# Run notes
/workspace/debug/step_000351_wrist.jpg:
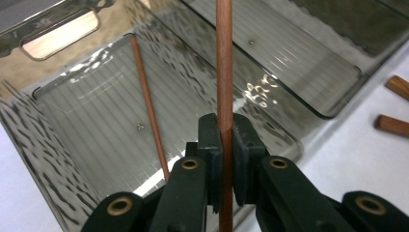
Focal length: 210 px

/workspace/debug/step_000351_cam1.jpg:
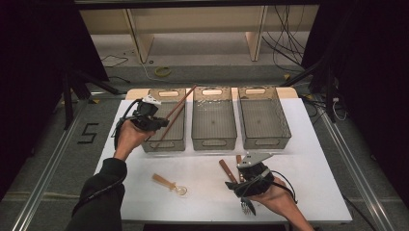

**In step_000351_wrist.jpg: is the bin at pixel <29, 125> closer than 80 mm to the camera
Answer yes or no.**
No.

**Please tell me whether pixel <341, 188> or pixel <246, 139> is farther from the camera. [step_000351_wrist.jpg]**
pixel <341, 188>

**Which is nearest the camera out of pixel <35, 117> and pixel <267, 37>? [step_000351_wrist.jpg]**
pixel <35, 117>

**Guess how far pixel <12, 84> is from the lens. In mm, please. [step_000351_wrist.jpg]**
224

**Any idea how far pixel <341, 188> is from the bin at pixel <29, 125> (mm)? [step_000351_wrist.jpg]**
304

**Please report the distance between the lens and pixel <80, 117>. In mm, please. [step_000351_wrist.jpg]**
239

